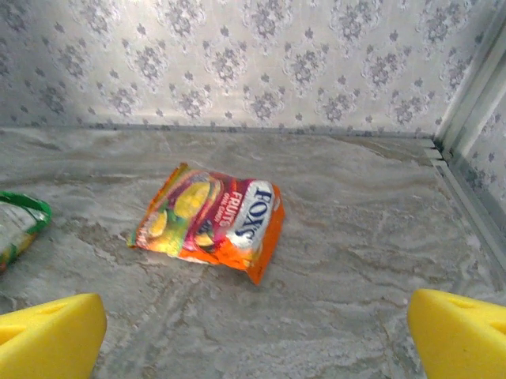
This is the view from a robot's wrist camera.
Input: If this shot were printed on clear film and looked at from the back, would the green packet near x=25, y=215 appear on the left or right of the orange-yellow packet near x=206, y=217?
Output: right
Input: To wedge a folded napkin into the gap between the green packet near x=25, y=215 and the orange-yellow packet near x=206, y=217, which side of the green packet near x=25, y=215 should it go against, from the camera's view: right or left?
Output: right
